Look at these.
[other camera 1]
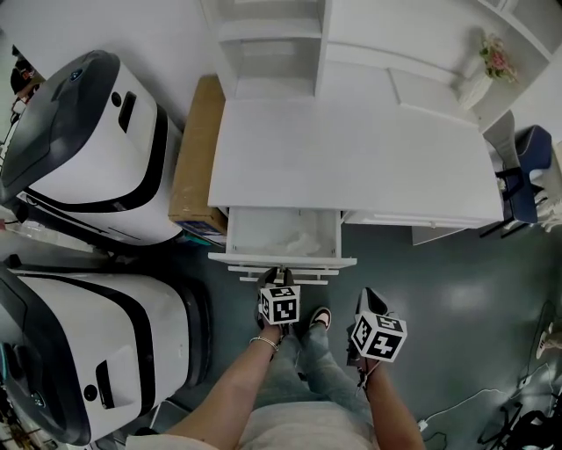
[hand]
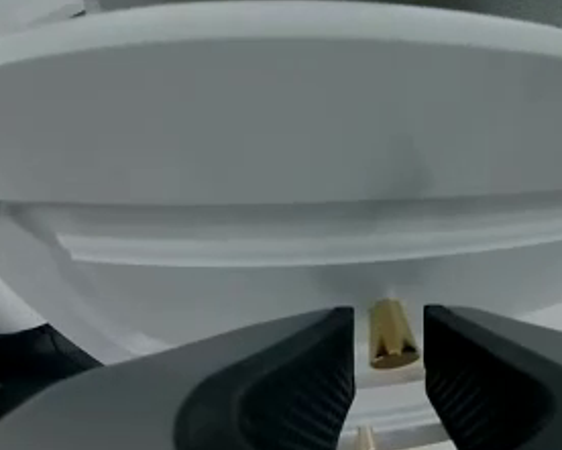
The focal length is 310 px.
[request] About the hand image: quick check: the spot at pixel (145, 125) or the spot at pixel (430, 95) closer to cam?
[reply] spot at pixel (430, 95)
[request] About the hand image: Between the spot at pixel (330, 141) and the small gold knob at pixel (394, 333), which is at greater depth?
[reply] small gold knob at pixel (394, 333)
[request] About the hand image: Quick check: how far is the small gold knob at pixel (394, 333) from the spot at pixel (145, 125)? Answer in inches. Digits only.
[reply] 4
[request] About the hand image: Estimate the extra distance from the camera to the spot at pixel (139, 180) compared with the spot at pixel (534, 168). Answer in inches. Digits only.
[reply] 1
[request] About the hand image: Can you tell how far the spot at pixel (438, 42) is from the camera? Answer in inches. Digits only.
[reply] 2
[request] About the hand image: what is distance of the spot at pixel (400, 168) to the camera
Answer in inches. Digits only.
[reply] 3
